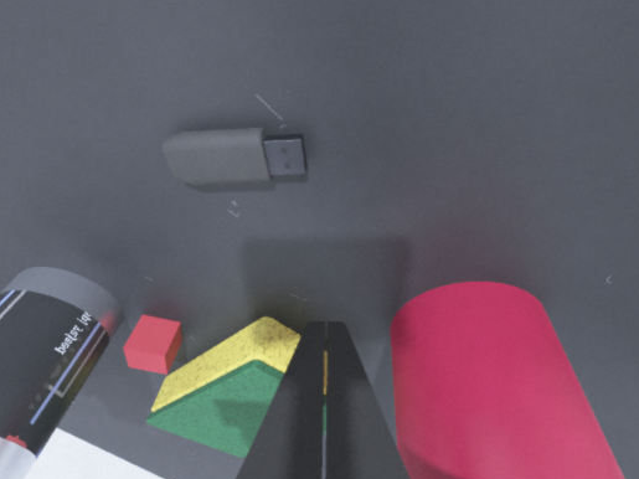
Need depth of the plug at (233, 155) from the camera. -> 109 millimetres
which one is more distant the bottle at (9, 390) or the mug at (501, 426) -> The bottle
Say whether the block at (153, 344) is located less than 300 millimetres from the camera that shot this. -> Yes
